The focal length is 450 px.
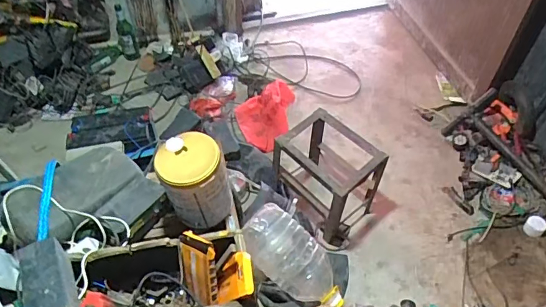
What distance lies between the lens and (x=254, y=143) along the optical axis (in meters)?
1.587

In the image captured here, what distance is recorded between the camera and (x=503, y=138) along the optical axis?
1.660 m

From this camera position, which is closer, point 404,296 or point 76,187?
point 76,187

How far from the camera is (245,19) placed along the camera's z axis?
79.70 inches

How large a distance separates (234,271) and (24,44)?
1351mm

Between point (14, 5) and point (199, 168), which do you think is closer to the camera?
point (199, 168)

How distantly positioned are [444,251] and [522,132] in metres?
0.581

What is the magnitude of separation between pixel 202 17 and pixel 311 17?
49.4 centimetres

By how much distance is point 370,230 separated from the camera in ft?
4.693

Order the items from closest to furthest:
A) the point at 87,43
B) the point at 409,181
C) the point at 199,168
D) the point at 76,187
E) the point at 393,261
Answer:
the point at 199,168 < the point at 76,187 < the point at 393,261 < the point at 409,181 < the point at 87,43

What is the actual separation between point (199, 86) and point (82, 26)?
1.686 feet

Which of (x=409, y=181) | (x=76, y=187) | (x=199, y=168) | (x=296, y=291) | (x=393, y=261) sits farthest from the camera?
(x=409, y=181)

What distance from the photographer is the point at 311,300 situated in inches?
48.40

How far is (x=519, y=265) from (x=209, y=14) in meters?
1.519

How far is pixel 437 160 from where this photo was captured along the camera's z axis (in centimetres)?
161.8

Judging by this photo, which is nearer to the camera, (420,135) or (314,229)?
(314,229)

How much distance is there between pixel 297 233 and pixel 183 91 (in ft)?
2.716

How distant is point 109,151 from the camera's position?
100.6 cm

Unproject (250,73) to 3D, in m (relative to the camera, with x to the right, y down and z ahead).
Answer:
(-0.094, -0.331, 1.862)

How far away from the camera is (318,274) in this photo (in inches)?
46.44

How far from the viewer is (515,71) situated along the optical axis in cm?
167.4

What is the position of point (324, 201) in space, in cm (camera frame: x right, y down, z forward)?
(15.8, 14.6, 136.6)

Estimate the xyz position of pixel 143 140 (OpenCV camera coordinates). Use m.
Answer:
(-0.415, -0.043, 1.449)
